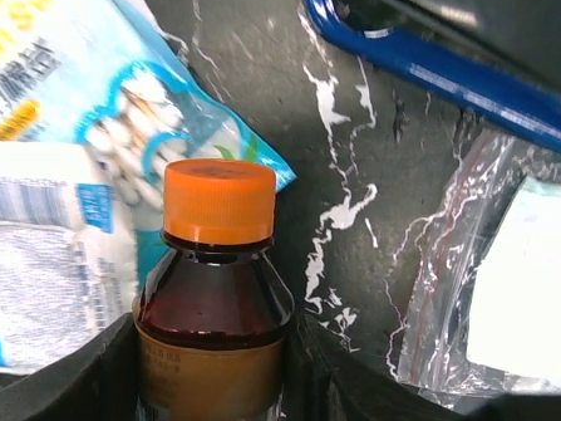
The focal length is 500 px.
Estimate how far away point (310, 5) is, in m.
0.156
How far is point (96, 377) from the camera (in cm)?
9.4
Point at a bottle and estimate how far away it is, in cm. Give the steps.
Location: (213, 309)
Opposite edges: (140, 334), (279, 349)
Apparent size = sqrt((279 - 140)^2 + (349 - 334)^2) = 140 px
Real size ≈ 3.6 cm
Depth = focal length * real size / apparent size = 500 * 3.6 / 140 = 12.9 cm
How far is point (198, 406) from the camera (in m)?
0.125
